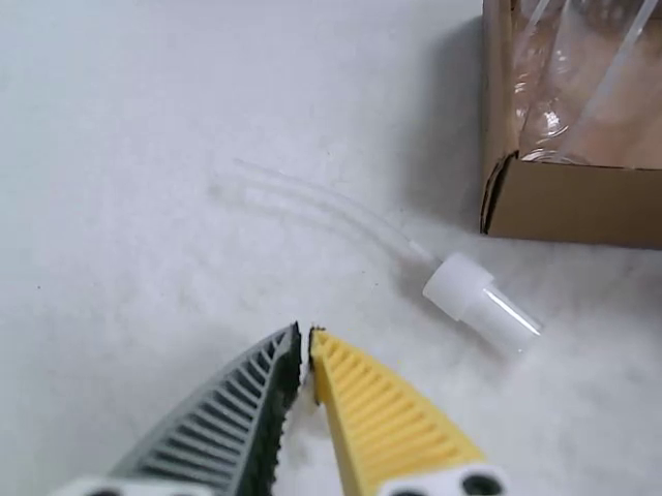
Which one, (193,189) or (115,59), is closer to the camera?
(193,189)

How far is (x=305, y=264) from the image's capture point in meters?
0.20

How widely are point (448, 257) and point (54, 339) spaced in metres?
0.17

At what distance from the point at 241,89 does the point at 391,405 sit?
0.674ft

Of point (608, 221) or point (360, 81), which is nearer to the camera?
point (608, 221)

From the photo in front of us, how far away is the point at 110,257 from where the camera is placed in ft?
0.69

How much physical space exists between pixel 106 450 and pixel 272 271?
0.09 m

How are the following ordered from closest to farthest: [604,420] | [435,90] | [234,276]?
[604,420]
[234,276]
[435,90]

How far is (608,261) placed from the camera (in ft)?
0.61

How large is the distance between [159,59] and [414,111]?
0.504 ft

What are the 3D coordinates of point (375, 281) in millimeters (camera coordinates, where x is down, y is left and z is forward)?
(13, -18, 192)

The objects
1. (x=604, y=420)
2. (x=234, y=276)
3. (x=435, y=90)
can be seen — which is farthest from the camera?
(x=435, y=90)

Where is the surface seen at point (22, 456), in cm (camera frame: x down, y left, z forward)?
(7.7, 11.6, 17.4)

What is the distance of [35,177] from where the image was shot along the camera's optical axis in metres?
0.24

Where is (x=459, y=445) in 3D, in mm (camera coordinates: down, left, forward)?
(36, -24, 87)

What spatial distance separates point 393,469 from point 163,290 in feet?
0.48

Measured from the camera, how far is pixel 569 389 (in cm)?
16.4

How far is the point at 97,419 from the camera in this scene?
17.8 cm

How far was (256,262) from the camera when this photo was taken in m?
0.20

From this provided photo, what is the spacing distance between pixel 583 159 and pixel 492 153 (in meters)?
0.06

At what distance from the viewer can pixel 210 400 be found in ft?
0.32

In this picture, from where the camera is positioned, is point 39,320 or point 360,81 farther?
point 360,81

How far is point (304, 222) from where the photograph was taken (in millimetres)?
209
